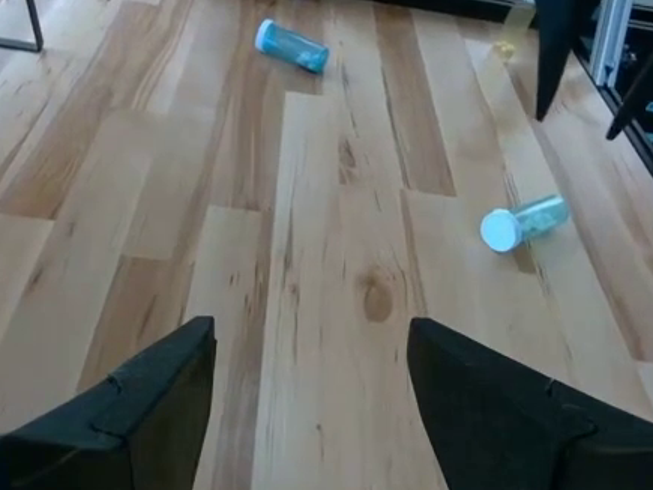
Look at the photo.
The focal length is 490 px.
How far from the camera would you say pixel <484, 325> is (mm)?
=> 300 mm
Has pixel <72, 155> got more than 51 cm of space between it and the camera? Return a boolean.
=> False
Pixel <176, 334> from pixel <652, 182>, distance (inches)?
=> 18.0 in
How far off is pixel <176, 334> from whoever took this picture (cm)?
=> 9.1 cm
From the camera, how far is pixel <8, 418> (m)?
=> 0.205 m
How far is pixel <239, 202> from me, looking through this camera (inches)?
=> 12.6 in
